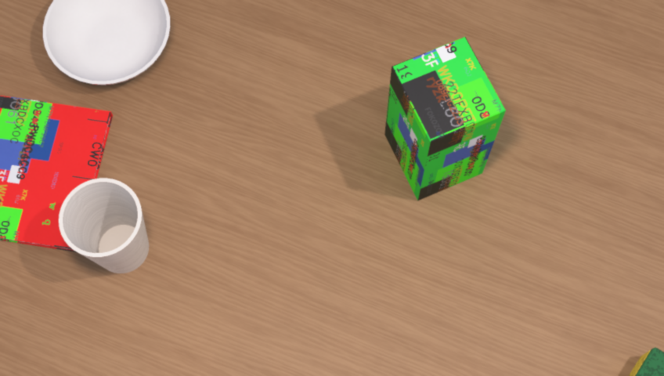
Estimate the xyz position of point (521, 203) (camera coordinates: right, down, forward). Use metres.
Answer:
(0.167, 0.013, 0.887)

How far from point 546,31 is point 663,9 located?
115 millimetres

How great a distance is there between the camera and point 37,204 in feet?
2.89

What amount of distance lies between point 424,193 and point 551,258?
0.12 m

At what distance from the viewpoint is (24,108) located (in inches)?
35.91

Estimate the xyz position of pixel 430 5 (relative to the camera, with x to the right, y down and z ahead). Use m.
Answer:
(0.093, -0.173, 0.955)

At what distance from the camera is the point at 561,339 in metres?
0.85

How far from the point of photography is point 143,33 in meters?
0.94

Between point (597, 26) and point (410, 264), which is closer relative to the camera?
point (410, 264)

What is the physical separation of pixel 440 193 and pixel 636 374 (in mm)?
224

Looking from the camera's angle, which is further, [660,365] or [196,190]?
[196,190]

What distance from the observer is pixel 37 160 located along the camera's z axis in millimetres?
895

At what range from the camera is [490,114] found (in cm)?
76.6

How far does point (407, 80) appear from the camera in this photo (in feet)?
2.55

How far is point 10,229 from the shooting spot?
87.3cm

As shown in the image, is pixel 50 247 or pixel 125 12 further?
pixel 125 12

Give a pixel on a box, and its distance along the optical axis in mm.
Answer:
(442,117), 765 mm

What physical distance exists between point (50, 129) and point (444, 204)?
0.36 m
